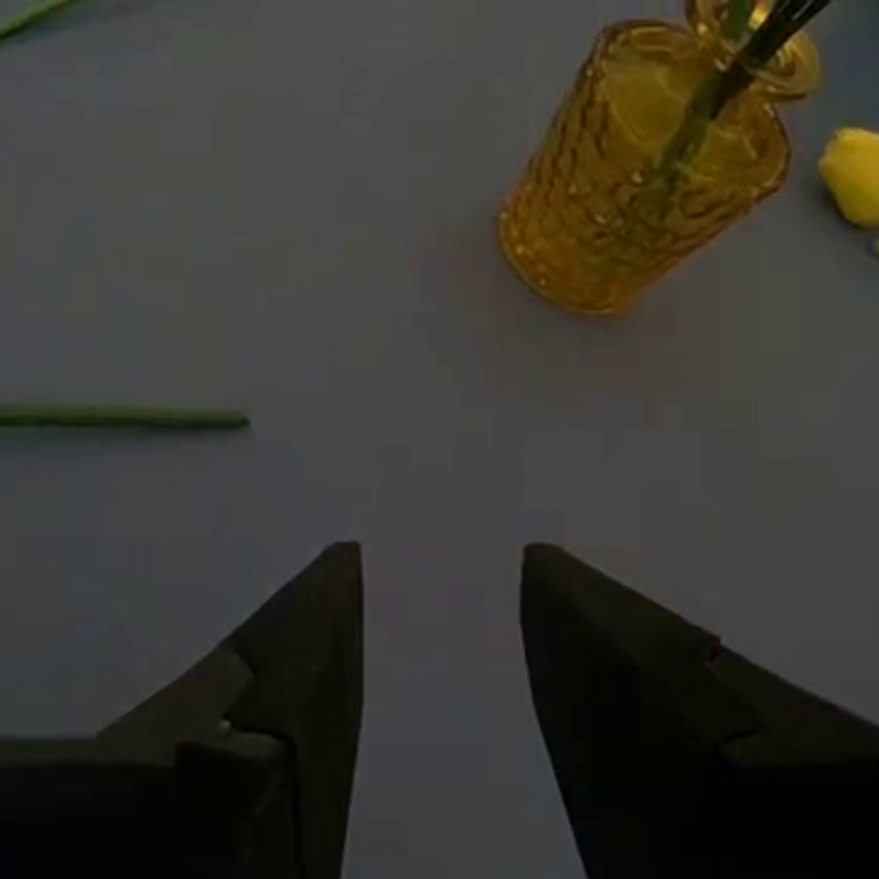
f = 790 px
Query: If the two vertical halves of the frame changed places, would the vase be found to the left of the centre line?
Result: yes
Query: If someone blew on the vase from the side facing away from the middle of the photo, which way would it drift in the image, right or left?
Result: left
